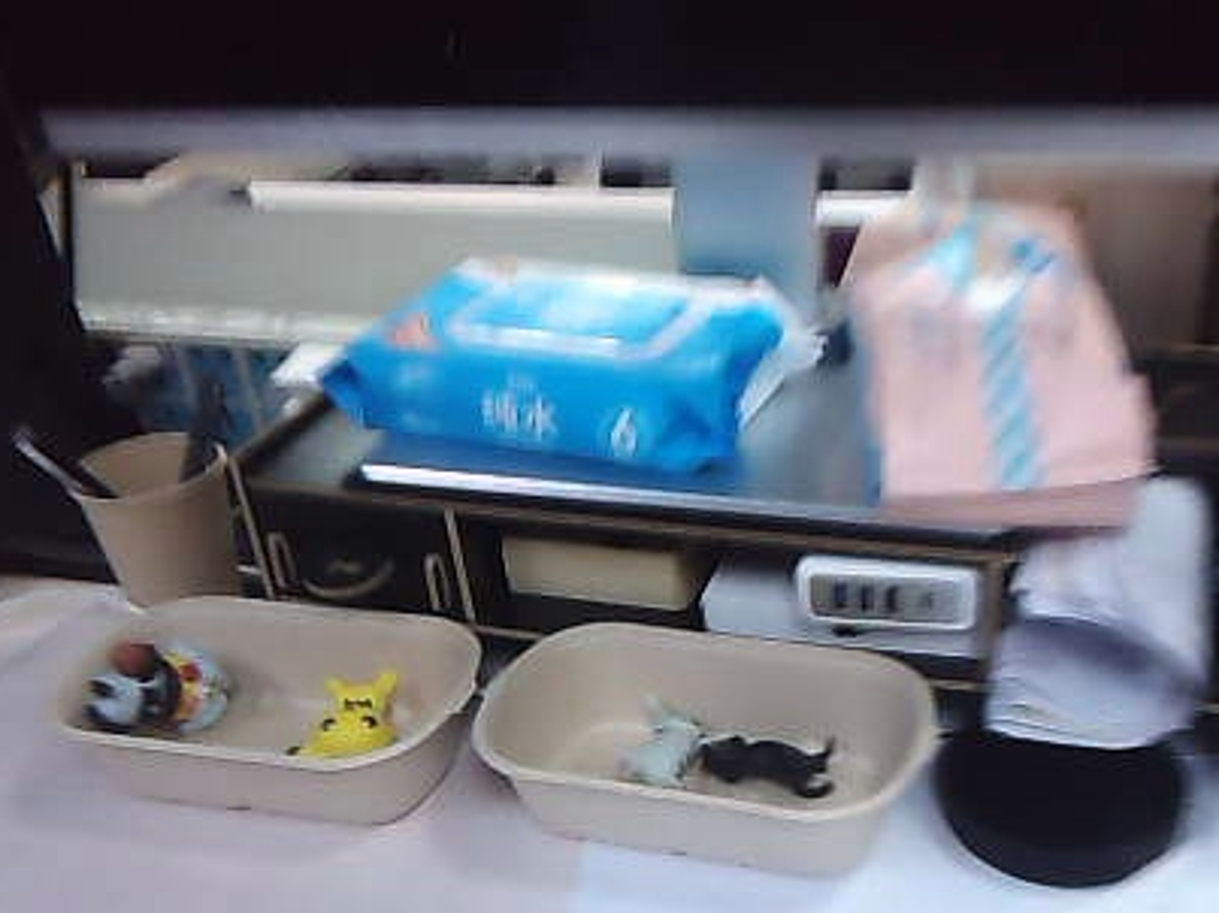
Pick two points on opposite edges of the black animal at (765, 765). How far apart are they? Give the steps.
True size ≈ 5.6 cm
Edge pixels: (699, 761), (826, 770)
Size in pixels = √((826 - 699)² + (770 - 761)²) = 127 px
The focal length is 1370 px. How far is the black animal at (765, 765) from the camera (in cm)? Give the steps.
Depth = focal length · true size / size in pixels = 1370 · 5.6 / 127 = 60.4 cm
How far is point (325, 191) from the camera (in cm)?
84.5
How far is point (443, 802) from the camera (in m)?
0.615
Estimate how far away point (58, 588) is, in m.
0.801
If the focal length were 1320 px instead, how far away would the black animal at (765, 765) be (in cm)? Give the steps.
Depth = focal length · true size / size in pixels = 1320 · 5.6 / 127 = 58.2 cm
